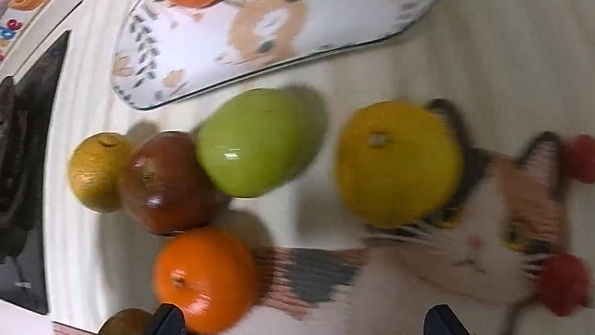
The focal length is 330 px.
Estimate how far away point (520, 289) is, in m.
0.146
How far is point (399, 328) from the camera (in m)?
0.169
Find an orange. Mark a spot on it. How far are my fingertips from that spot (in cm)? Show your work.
Where the fingertips would meet: at (305, 308), depth ≈ 12.9 cm
Orange: at (205, 280), depth ≈ 16.3 cm
Ahead = object depth − fingertip depth = 16.3 − 12.9 = 3.4 cm
Right of the fingertips ≈ -5.1 cm
Down from the fingertips ≈ -0.4 cm
Straight-line distance = √(ahead² + right² + down²) = √(3.4² + (-5.1)² + (-0.4)²) = 6.1 cm
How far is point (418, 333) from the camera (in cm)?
16.5
